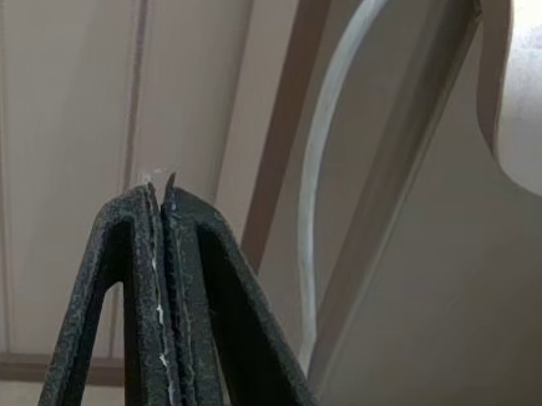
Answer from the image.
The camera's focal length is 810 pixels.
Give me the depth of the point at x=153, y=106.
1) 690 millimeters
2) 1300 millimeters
1
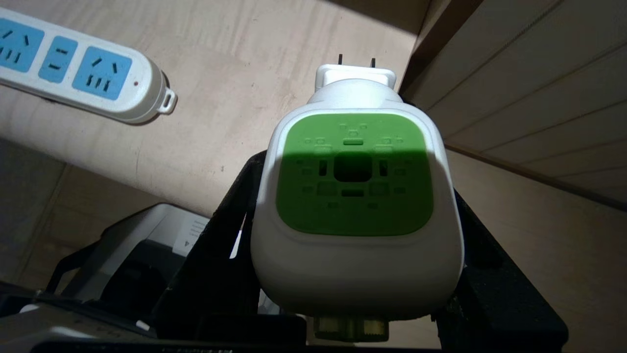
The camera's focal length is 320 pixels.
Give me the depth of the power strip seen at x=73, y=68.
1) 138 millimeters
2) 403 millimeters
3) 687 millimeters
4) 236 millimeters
4
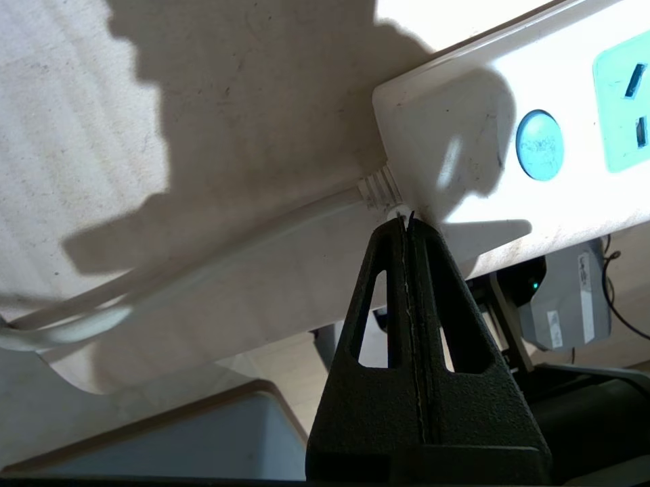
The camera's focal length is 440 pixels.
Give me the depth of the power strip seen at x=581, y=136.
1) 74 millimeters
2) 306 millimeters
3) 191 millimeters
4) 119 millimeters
4
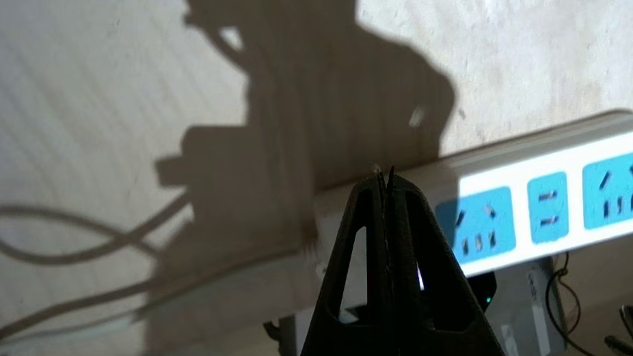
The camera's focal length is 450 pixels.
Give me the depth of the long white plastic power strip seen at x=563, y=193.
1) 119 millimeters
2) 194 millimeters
2
